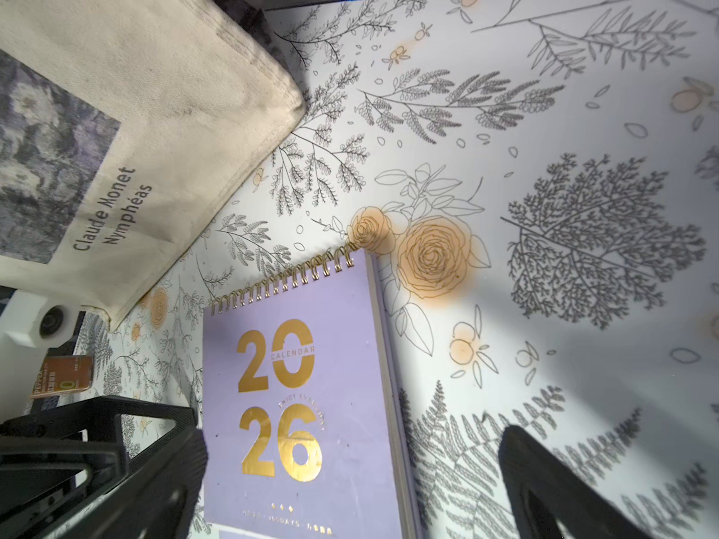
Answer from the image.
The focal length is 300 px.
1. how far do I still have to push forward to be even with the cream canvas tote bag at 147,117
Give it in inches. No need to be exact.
7 inches ahead.
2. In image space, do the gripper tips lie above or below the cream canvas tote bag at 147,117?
In the photo, the gripper tips are below the cream canvas tote bag at 147,117.
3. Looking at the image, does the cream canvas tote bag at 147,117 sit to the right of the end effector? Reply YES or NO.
NO
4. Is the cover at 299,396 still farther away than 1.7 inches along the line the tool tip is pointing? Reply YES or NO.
YES
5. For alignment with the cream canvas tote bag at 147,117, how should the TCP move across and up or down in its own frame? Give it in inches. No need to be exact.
Go 6 inches to the left and 3 inches up.
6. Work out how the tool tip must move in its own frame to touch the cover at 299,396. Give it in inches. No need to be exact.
In gripper coordinates, the offset from the fingertips to the cover at 299,396 is 1 inch to the left, 2 inches down and 2 inches forward.
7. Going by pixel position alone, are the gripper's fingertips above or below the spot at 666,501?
In the frame, the gripper's fingertips are above the spot at 666,501.
